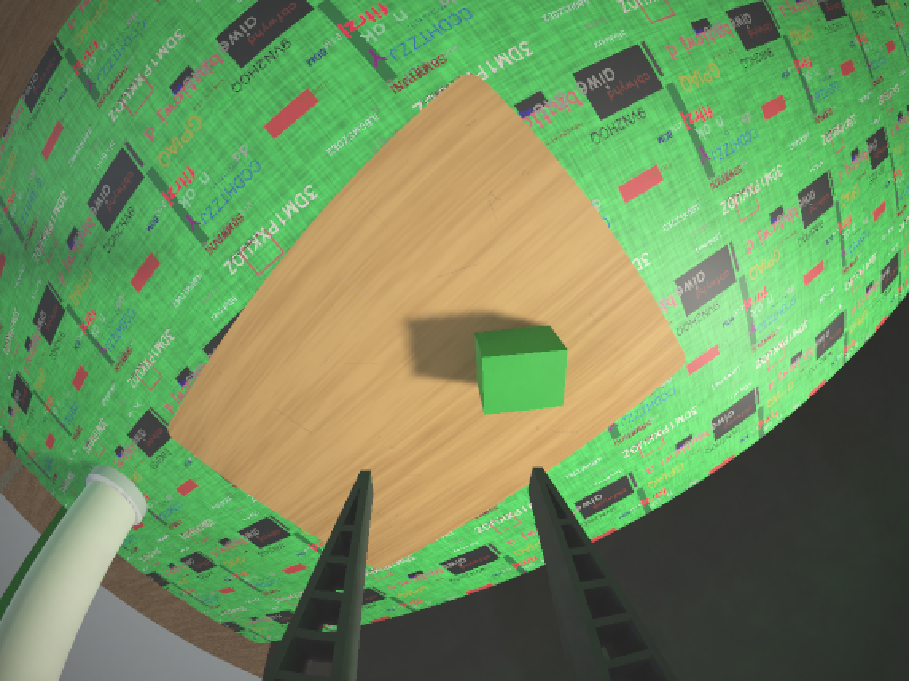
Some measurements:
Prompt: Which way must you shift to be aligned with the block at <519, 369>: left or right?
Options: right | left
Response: right

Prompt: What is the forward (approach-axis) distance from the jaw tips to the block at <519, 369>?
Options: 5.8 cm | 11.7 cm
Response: 11.7 cm

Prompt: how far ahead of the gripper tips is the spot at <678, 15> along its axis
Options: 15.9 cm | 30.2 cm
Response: 15.9 cm

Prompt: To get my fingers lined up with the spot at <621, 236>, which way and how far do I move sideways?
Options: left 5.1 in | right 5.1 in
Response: right 5.1 in

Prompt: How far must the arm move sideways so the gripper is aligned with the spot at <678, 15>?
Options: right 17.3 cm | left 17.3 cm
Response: right 17.3 cm

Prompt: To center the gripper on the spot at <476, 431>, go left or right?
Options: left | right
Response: right

